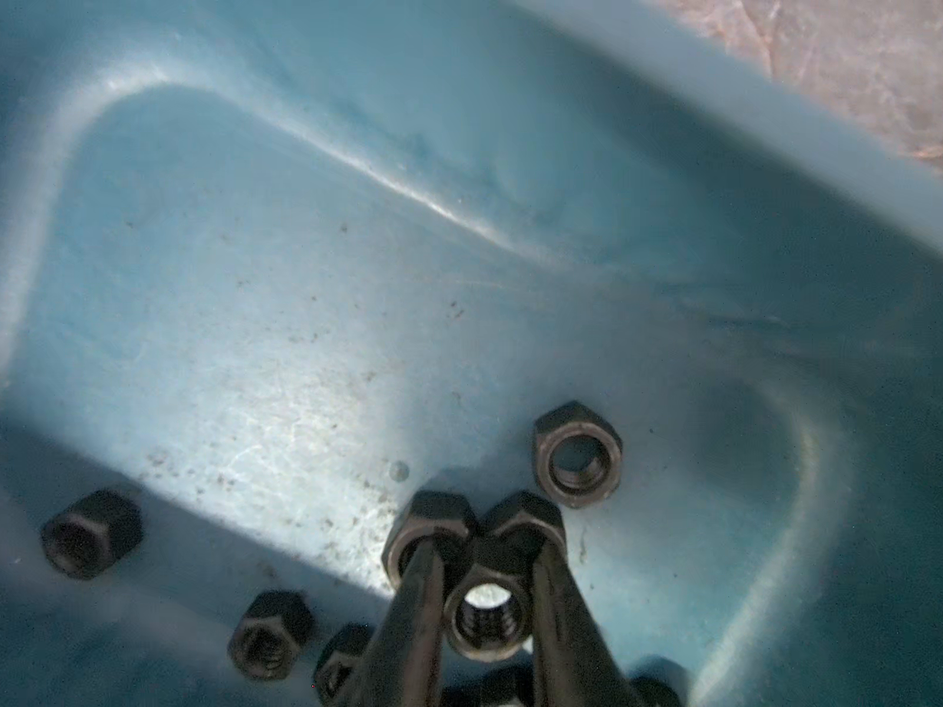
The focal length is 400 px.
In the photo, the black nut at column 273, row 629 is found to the left of the gripper.
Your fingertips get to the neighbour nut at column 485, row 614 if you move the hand 1 millimeter right, 4 millimeters down and 7 millimeters back.
